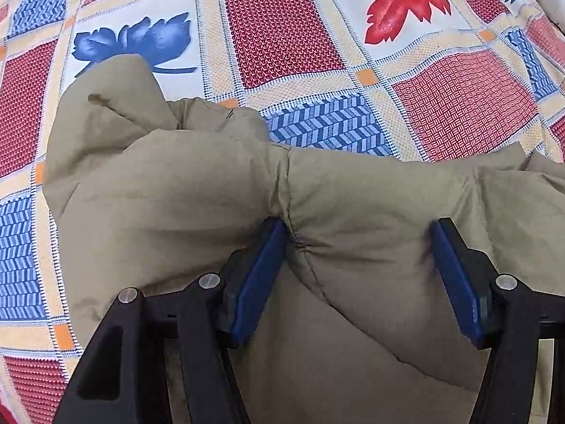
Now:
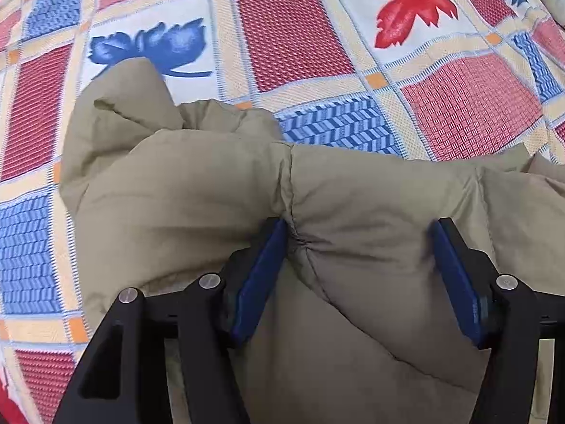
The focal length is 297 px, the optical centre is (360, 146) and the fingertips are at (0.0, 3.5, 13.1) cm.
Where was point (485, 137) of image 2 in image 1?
[478, 136]
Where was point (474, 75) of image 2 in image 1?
[467, 71]
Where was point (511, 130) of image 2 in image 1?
[505, 129]
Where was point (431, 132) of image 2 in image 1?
[423, 130]
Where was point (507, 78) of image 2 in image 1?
[501, 76]
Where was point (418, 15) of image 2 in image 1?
[410, 10]
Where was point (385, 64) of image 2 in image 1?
[376, 60]
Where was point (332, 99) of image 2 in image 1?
[320, 96]
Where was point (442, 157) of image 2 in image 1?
[434, 156]
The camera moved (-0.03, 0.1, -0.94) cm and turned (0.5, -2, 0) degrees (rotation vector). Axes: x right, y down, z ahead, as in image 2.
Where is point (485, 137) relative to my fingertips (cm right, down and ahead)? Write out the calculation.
Match in image 1: (478, 136)
Lens distortion: small
With the camera's turn undone = (478, 136) rotated by (-0.5, 2, 0) degrees = (490, 138)
Disparity in x = 490 - 485 = 5 px, too small to triangulate
Depth by eye ≈ 24.8 cm
Right of the camera ≈ 11.2 cm
Down from the camera ≈ -0.8 cm
Offset = (right, down, depth) - fingertips = (11.2, -0.8, 24.8) - (0.0, 3.5, 13.1) = (11.2, -4.3, 11.7) cm
Between the fingers? no
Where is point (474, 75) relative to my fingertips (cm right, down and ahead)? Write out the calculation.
Match in image 1: (467, 71)
Lens distortion: small
With the camera's turn undone = (467, 71) rotated by (-0.5, 2, 0) degrees = (479, 73)
Disparity in x = 479 - 474 = 5 px, too small to triangulate
Depth by eye ≈ 27.3 cm
Right of the camera ≈ 11.4 cm
Down from the camera ≈ -7.1 cm
Offset = (right, down, depth) - fingertips = (11.4, -7.1, 27.3) - (0.0, 3.5, 13.1) = (11.4, -10.6, 14.2) cm
Between the fingers? no
